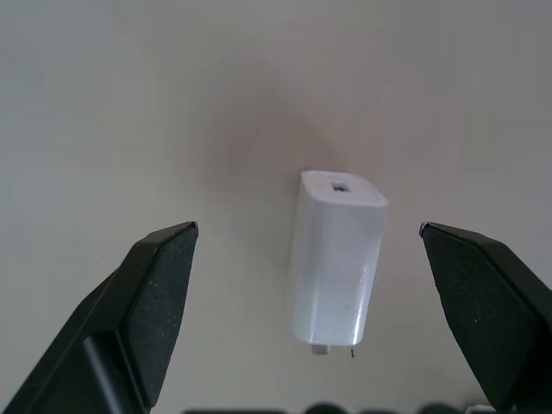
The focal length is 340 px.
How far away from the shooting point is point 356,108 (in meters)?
0.123

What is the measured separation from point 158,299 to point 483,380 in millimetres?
73

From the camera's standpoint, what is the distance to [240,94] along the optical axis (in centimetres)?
12.0

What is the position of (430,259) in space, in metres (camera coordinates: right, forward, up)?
(0.045, 0.098, -0.015)

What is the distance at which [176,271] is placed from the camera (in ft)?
0.278

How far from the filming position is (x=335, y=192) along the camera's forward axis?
0.341 ft

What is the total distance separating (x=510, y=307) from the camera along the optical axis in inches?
2.57

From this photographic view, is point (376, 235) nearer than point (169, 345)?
No

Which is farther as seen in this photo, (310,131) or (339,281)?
(310,131)

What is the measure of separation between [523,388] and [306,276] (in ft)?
0.189

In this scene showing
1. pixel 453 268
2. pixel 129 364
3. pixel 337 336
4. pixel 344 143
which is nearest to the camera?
pixel 129 364

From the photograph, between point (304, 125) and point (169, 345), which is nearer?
point (169, 345)

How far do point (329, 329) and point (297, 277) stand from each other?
0.019 m

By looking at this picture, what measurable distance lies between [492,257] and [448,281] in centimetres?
1.8

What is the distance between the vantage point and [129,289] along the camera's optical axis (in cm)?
6.4

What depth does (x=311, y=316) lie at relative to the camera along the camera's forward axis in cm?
10.6

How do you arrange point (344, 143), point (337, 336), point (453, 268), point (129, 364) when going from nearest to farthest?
point (129, 364) < point (453, 268) < point (337, 336) < point (344, 143)

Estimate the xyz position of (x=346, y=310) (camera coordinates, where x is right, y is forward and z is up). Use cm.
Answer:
(2.2, 10.6, -3.2)

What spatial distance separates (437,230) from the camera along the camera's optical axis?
0.095 meters

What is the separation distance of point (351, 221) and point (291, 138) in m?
0.043

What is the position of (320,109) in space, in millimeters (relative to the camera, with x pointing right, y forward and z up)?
(16, 123, 35)

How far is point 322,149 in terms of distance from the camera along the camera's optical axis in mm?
127
